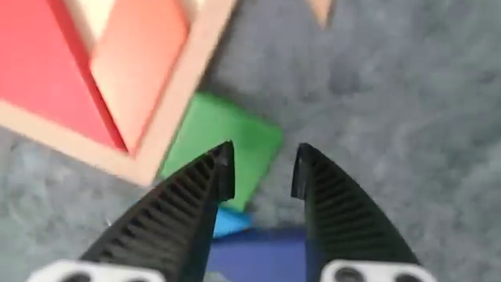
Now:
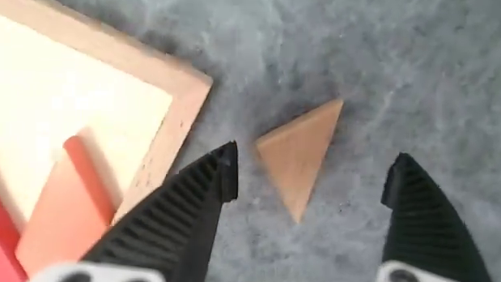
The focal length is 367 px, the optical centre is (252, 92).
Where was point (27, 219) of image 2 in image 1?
[96, 34]
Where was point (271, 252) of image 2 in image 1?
[353, 82]
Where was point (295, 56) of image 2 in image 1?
out of view
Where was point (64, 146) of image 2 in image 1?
out of view
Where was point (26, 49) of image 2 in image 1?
out of view
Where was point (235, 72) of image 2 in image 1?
out of view
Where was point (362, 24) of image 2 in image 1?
out of view
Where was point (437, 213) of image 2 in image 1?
on the gripper
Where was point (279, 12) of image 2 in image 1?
out of view
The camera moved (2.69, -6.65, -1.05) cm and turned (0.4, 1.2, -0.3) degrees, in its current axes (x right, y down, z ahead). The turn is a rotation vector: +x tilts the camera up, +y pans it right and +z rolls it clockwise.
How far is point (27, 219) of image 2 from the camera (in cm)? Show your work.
Match in image 1: (96, 34)
Lens distortion: small
Corrected for the turn = (96, 34) rotated by (-0.4, -1.2, 0.3) degrees = (87, 35)
Shift in y = 35 - 219 = -184 px
Pixels from centre = 35 - 92 = -57 px
Depth = (focal length * move down - pixels from centre * move ahead) / shift = (367 * (-6.65) - (-57) * (-1.05)) / (-184) = (-2440.55 - 59.85) / (-184) = -2500.4 / (-184) = 13.6 cm
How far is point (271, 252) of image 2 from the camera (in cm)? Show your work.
Match in image 1: (353, 82)
Lens distortion: small
Corrected for the turn = (353, 82) rotated by (-0.4, -1.2, 0.3) degrees = (345, 85)
Shift in y = 85 - 252 = -167 px
Pixels from centre = 85 - 92 = -7 px
Depth = (focal length * move down - pixels from centre * move ahead) / shift = (367 * (-6.65) - (-7) * (-1.05)) / (-167) = (-2440.55 - 7.35) / (-167) = -2447.9 / (-167) = 14.7 cm
